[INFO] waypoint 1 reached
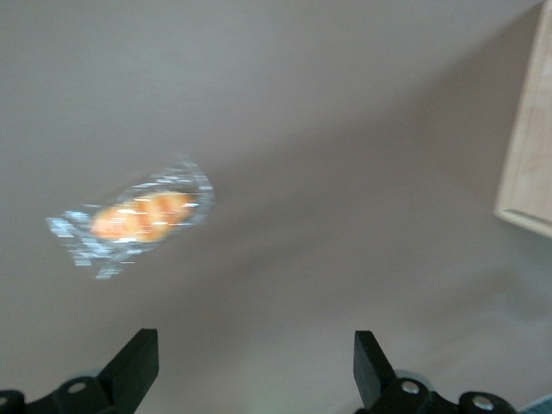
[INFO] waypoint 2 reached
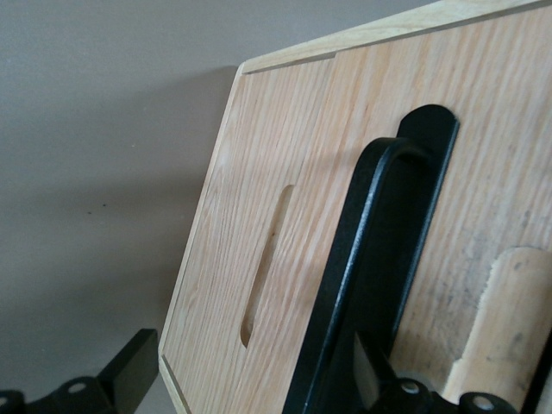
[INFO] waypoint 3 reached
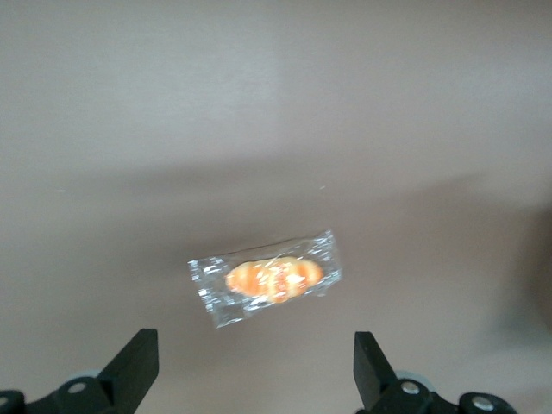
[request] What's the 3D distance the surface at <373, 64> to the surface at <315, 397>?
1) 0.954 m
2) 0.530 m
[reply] 2) 0.530 m
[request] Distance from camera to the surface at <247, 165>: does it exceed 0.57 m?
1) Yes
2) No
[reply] 2) No
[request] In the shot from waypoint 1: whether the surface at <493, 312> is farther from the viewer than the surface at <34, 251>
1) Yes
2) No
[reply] 1) Yes
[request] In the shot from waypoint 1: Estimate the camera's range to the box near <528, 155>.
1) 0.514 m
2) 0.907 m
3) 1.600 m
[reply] 1) 0.514 m
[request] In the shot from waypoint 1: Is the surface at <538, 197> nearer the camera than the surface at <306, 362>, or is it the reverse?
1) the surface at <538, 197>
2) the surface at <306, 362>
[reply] 1) the surface at <538, 197>
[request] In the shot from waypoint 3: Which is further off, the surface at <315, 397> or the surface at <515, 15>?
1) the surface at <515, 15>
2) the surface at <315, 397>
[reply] 2) the surface at <315, 397>
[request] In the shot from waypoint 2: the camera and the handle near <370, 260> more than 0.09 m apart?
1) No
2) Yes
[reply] 2) Yes
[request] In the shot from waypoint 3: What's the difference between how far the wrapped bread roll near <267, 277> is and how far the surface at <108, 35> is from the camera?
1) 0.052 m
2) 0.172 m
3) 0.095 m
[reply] 3) 0.095 m
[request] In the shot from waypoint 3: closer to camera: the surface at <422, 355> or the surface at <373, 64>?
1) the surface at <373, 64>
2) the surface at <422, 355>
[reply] 1) the surface at <373, 64>
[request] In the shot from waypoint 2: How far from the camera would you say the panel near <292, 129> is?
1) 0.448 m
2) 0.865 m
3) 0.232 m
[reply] 3) 0.232 m
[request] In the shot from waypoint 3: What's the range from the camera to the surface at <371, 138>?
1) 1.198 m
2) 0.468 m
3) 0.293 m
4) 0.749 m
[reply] 2) 0.468 m
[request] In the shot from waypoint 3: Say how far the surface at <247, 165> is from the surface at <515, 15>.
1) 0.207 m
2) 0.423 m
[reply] 2) 0.423 m
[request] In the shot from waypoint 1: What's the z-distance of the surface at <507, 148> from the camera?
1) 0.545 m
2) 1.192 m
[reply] 1) 0.545 m
